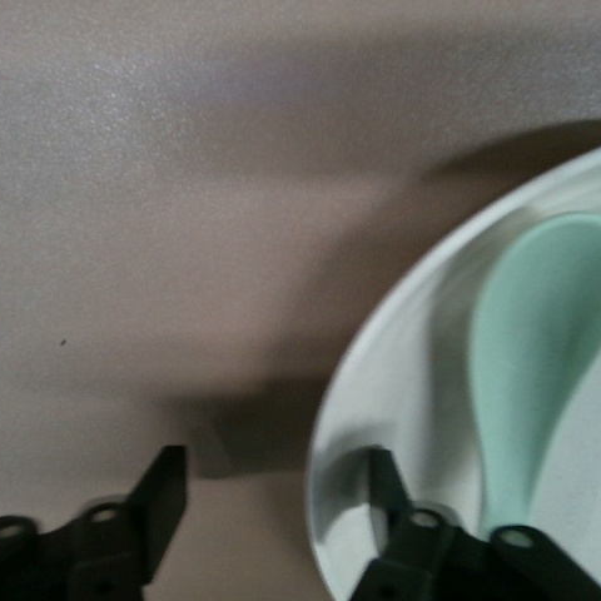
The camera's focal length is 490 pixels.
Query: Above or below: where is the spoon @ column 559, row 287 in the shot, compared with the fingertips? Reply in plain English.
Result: In the shot, the spoon @ column 559, row 287 is above the fingertips.
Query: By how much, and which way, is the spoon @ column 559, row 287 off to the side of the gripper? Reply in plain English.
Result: The side offset from the fingertips to the spoon @ column 559, row 287 works out to 7.3 cm right.
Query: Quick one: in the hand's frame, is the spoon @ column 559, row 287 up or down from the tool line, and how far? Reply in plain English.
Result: In the end effector frame, the vertical misalignment between the approach axis and the spoon @ column 559, row 287 is 7.1 cm up.
